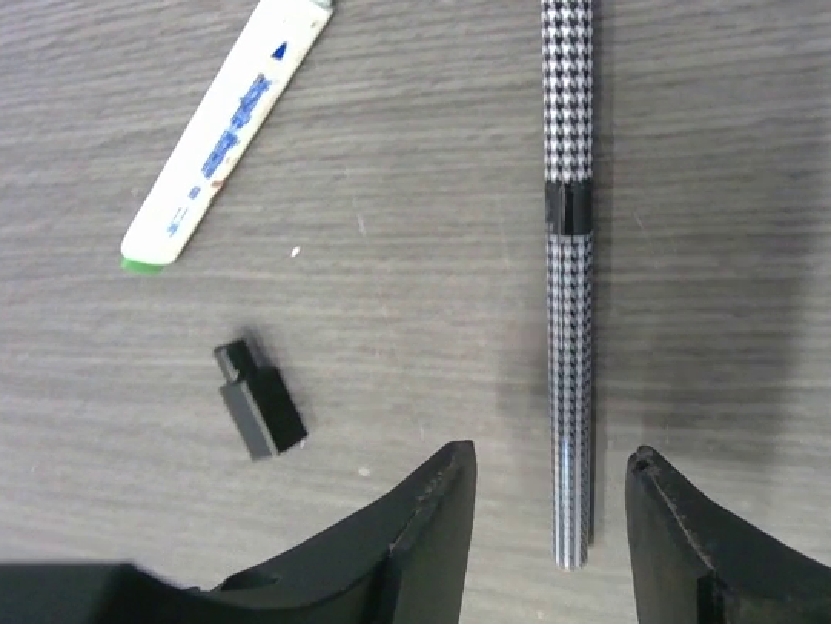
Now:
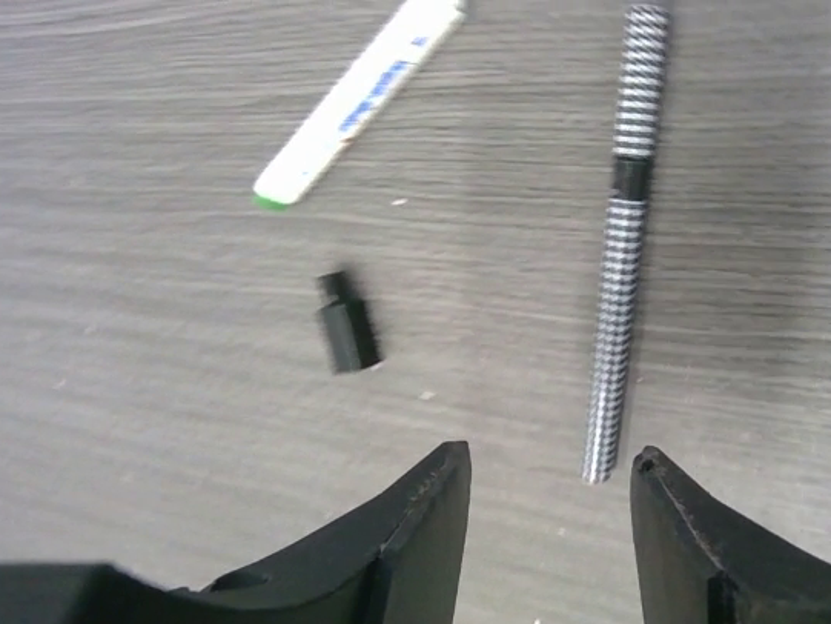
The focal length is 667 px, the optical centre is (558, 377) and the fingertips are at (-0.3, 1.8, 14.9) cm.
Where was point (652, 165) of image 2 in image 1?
[593, 186]
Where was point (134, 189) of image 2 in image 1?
out of view
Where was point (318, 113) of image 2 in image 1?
[177, 153]
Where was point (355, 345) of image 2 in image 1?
[271, 420]
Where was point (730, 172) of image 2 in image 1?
[696, 189]
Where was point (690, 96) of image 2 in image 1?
[634, 93]
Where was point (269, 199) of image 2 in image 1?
[138, 260]
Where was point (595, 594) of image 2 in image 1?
out of view
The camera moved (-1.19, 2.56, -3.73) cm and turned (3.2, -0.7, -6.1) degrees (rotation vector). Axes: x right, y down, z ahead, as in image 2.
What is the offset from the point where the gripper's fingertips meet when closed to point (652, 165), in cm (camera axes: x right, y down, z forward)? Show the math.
In image 1: (593, 186)
Lens distortion: small
Corrected for the turn = (593, 186) rotated by (-3.2, 0.7, 6.1) degrees = (618, 231)
Disparity in y = 231 - 165 = 66 px
Pixels from centre = 231 - 377 = -146 px
Depth = (focal length * move down - pixels from centre * move ahead) / disparity = (667 * 2.56 - (-146) * (-3.73)) / 66 = (1707.52 - 544.58) / 66 = 1162.94 / 66 = 17.6 cm
Right of the camera = (x - centre x) * depth / focal length = (652 - 558) * 17.6 / 667 = 2.5 cm
Down from the camera = (y - centre y) * depth / focal length = (165 - 377) * 17.6 / 667 = -5.6 cm
Offset = (right, down, depth) - fingertips = (2.5, -5.6, 17.6) - (-0.3, 1.8, 14.9) = (2.8, -7.4, 2.7) cm
Between the fingers? no
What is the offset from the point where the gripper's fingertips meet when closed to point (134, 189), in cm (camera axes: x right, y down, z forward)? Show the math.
In image 1: out of view, so can't triangulate
Depth by eye: about 25.3 cm
Right of the camera: about -16.3 cm
Down from the camera: about -7.2 cm
Offset = (right, down, depth) - fingertips = (-16.3, -7.2, 25.3) - (-0.3, 1.8, 14.9) = (-16.0, -9.0, 10.4) cm
Between the fingers? no
